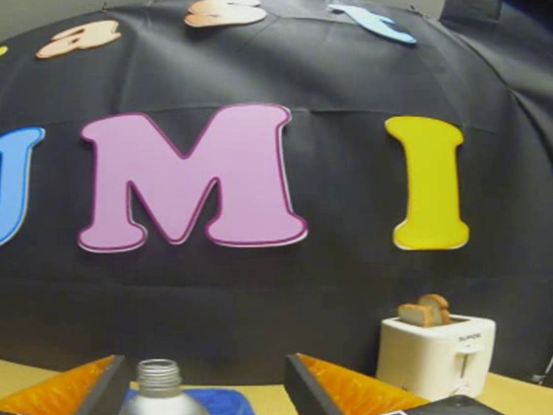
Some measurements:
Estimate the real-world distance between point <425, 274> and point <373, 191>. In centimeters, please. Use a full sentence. Measured in 3D, the distance from point <425, 274> to point <373, 191> is 18.3 centimeters.
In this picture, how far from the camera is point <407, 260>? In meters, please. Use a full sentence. The depth of point <407, 260> is 0.519 meters.
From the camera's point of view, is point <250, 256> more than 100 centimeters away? No.
